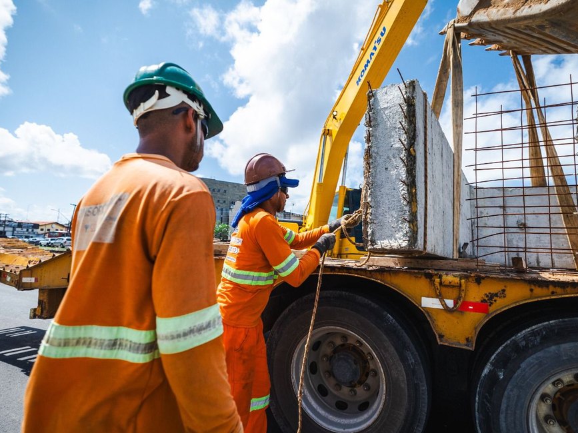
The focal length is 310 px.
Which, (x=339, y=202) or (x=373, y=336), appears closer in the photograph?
(x=373, y=336)

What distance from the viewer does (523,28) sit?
2399mm

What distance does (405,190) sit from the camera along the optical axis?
211 centimetres

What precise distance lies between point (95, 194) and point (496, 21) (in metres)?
3.01

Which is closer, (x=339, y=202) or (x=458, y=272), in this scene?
(x=458, y=272)

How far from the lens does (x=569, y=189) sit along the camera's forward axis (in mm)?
3069

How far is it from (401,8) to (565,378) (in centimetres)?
387

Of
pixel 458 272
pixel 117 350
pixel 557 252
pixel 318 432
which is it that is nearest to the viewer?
pixel 117 350

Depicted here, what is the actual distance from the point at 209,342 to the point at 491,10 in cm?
308

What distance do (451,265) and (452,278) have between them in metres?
0.22

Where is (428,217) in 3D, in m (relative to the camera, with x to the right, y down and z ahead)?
(0.98, 0.01, 2.16)

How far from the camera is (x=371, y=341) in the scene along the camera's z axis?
2.34 m

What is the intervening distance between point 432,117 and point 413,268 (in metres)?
1.23

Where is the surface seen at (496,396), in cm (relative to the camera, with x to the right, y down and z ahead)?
(128, 111, 189)

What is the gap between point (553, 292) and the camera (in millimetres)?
1820

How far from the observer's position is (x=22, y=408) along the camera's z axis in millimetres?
3384

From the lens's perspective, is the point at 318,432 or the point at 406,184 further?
the point at 318,432

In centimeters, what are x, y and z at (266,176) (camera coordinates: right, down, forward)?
(-19, -35, 274)

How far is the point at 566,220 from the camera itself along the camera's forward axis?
2925 mm

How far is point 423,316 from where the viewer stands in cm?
247

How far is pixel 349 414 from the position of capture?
254cm

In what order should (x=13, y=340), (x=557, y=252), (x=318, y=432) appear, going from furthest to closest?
(x=13, y=340) → (x=557, y=252) → (x=318, y=432)

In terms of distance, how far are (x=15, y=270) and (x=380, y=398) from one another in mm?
4869
